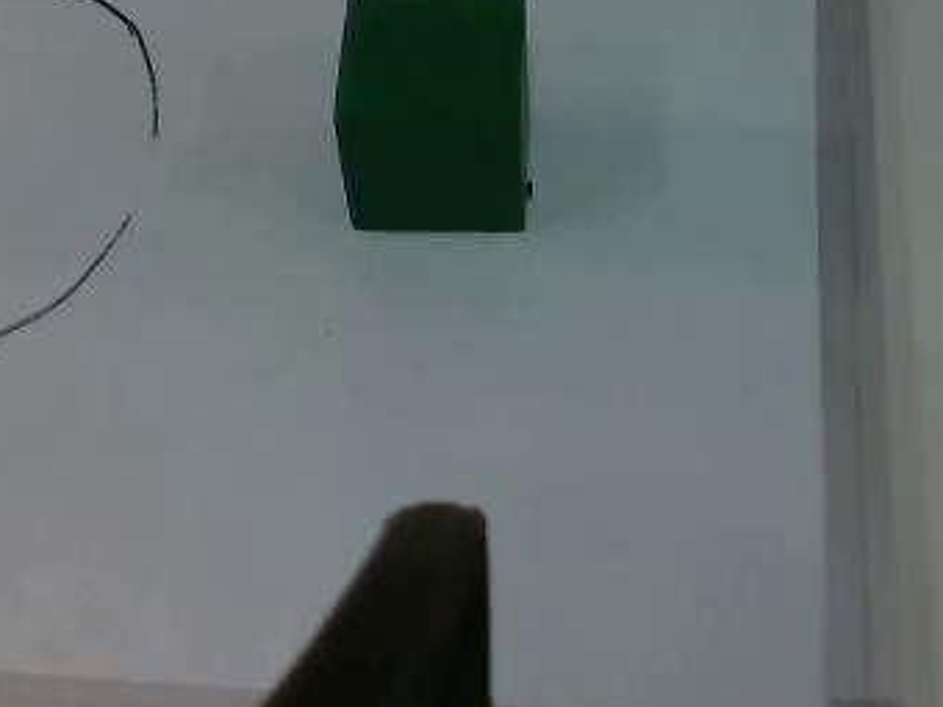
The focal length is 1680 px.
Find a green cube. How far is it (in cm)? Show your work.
Pixel: (431, 79)
Edge pixels: (334, 108), (525, 108)
Apparent size = 525 - 334 = 191 px
Real size ≈ 4.9 cm
Depth = focal length × real size / apparent size = 1680 × 4.9 / 191 = 43.1 cm
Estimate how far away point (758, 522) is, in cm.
41.2
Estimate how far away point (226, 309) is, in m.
0.46
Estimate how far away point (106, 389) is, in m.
0.44
